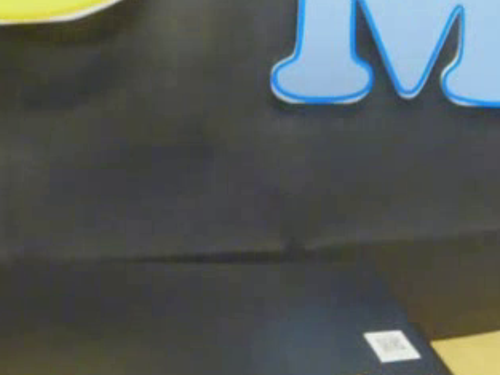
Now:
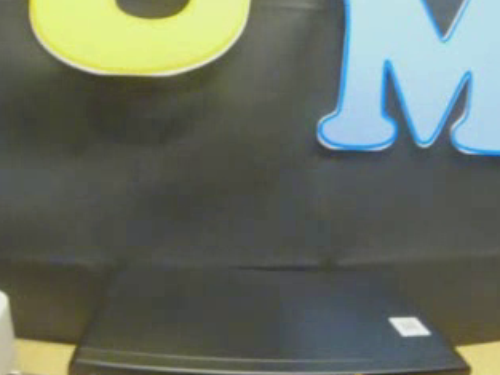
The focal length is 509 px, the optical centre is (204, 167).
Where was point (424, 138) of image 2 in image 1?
[407, 86]
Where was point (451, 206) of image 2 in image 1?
[443, 171]
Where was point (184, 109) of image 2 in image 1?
[104, 63]
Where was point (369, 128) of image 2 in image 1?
[338, 75]
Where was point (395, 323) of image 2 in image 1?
[377, 339]
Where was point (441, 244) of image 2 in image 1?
[434, 220]
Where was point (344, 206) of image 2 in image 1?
[309, 177]
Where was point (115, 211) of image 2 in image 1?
[25, 193]
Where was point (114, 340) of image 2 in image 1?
out of view
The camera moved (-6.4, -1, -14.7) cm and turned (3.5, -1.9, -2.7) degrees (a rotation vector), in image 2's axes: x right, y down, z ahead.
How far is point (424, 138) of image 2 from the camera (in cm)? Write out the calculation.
Match in image 1: (407, 86)
Lens distortion: too large to triangulate
Depth by eye ≈ 69.8 cm
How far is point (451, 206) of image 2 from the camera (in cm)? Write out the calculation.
Match in image 1: (443, 171)
Lens distortion: too large to triangulate
Depth by eye ≈ 71.6 cm
